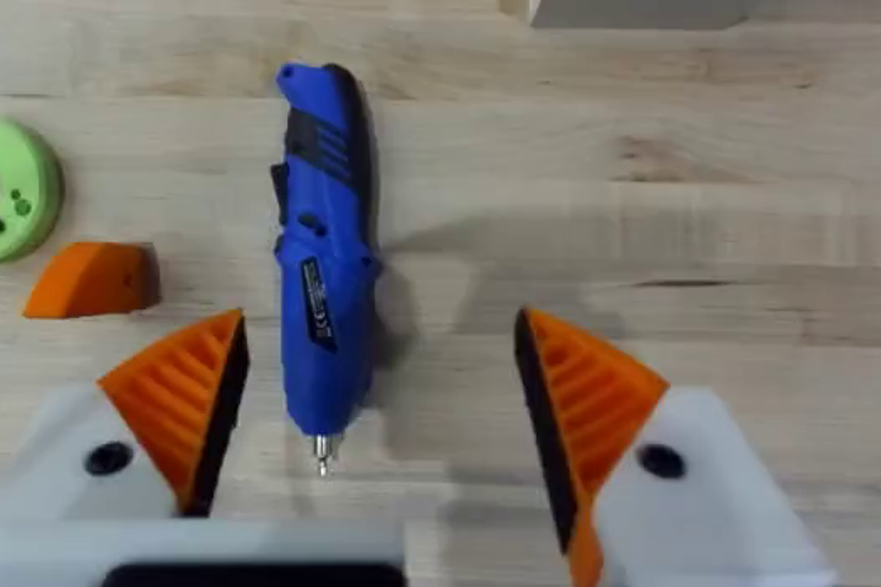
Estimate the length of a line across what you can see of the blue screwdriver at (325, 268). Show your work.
Real size ≈ 5.3 cm
Opposite edges: (281, 271), (379, 265)
Size in the image = √((379 − 281)² + (271 − 265)²) = 98 px
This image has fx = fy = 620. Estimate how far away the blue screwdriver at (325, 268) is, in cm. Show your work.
Distance from the camera = focal length × real size / size in the image = 620 × 5.3 / 98 = 33.5 cm
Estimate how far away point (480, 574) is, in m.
0.36
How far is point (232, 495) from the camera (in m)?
0.37
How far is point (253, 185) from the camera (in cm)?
36.8
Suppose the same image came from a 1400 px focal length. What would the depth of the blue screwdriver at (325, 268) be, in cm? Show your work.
Distance from the camera = focal length × real size / size in the image = 1400 × 5.3 / 98 = 75.7 cm
